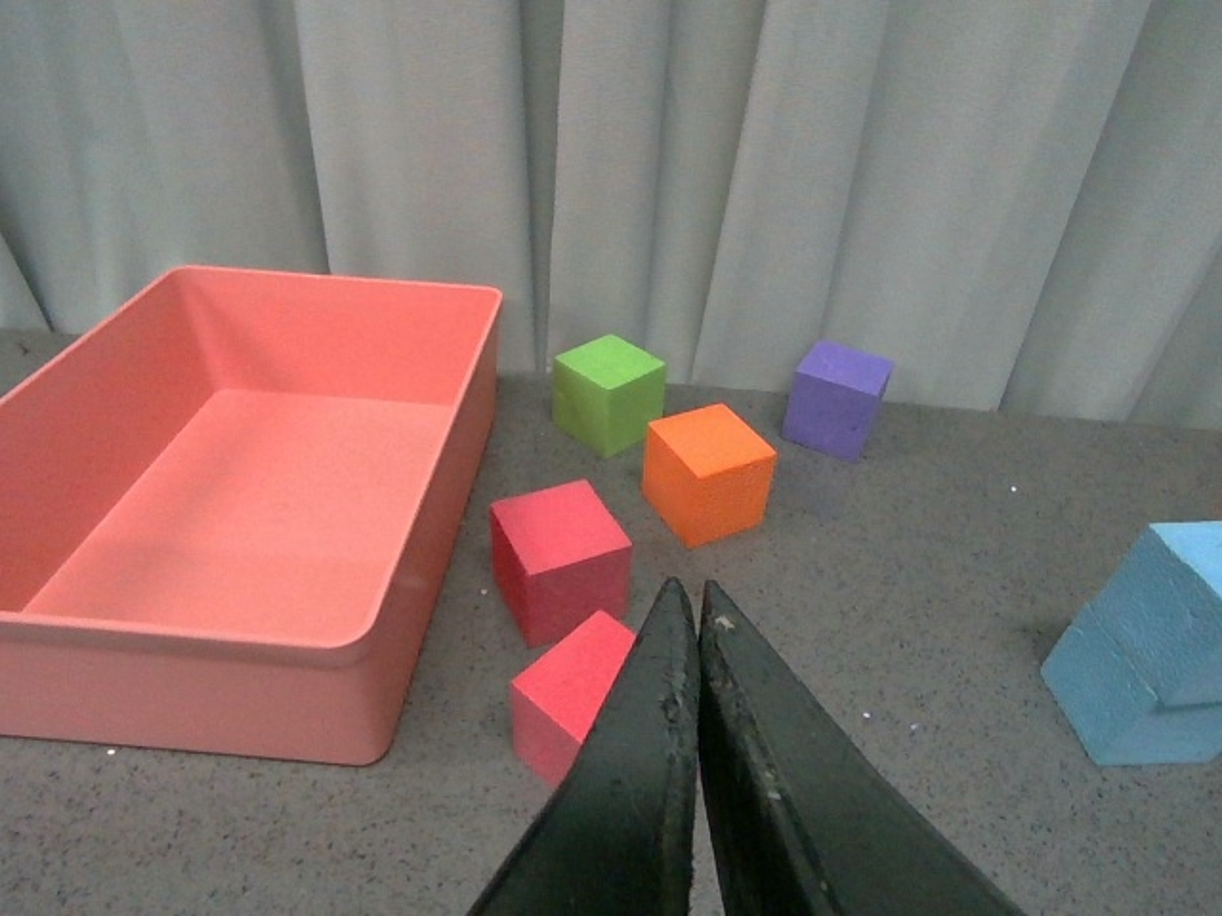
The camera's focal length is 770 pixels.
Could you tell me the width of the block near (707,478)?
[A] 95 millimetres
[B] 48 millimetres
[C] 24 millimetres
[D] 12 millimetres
A
